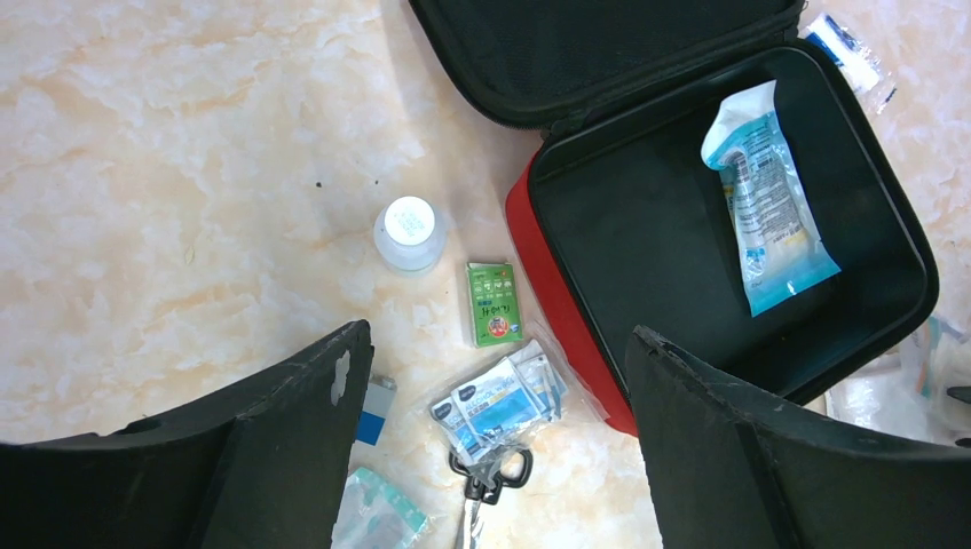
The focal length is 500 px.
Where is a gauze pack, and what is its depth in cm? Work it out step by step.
Location: (787, 262)
Endpoints: (729, 98), (796, 293)
Apparent span = √((796 − 729)² + (293 − 98)²) = 206 px
Actual span ≈ 16.9 cm
Distance = focal length × actual span ÷ apparent span = 500 × 16.9 ÷ 206 = 41.0 cm
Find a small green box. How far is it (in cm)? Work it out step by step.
Location: (497, 325)
Endpoints: (491, 265), (498, 343)
Apparent span = √((498 − 491)² + (343 − 265)²) = 78 px
Actual span ≈ 5.8 cm
Distance = focal length × actual span ÷ apparent span = 500 × 5.8 ÷ 78 = 37.2 cm
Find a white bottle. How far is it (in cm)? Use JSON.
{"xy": [409, 228], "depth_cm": 28.1}
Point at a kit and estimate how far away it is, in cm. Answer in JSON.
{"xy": [608, 73], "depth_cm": 32.0}
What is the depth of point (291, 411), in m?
0.09
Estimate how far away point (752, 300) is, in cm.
39.8
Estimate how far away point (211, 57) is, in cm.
37.1
